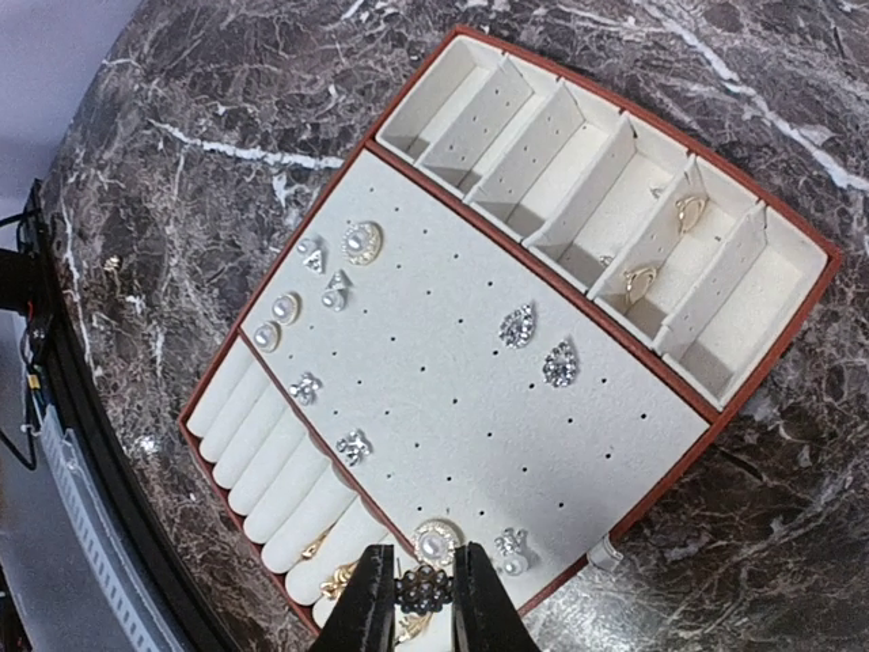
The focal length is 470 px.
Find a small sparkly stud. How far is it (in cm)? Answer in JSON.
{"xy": [518, 326], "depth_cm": 13.0}
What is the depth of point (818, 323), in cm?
10.8
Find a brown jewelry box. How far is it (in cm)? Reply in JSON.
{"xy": [720, 414], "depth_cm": 10.2}
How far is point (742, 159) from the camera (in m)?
0.124
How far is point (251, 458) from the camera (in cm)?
17.4
